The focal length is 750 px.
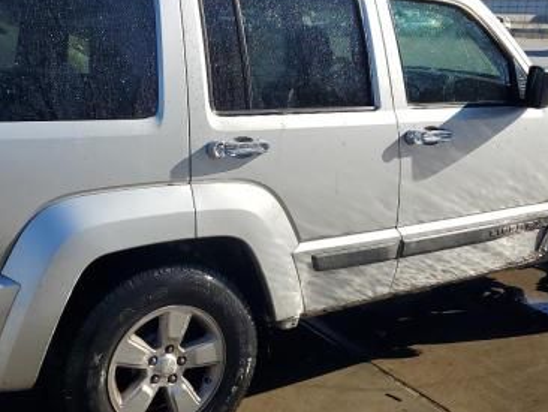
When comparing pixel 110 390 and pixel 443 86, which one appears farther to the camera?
pixel 443 86

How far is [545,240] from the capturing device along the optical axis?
4.10 m

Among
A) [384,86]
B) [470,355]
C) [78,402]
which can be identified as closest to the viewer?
[78,402]

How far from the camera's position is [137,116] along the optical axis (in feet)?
8.70

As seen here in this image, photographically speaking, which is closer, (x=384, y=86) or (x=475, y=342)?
(x=384, y=86)

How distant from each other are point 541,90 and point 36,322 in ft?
8.49

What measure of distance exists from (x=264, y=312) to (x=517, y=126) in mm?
1623

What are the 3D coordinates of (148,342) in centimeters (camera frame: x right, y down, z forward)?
(-48, 52, 285)

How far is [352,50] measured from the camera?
3.26 meters

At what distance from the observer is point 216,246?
2.96m

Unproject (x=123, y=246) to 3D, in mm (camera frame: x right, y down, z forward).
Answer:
(-521, 140, 2585)

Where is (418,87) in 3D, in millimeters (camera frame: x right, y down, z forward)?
(660, -542, 3448)

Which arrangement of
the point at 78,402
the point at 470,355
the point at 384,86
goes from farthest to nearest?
the point at 470,355
the point at 384,86
the point at 78,402

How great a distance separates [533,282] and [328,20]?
2.75 m

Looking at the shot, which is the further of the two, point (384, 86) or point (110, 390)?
point (384, 86)

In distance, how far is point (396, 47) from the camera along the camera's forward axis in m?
3.37

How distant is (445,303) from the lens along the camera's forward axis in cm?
468

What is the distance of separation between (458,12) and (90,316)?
2310mm

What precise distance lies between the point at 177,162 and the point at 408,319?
2.19m

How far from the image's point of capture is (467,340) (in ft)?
13.7

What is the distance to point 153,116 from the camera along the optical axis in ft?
8.77

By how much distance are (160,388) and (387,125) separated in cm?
146

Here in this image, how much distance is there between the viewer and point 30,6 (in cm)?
251
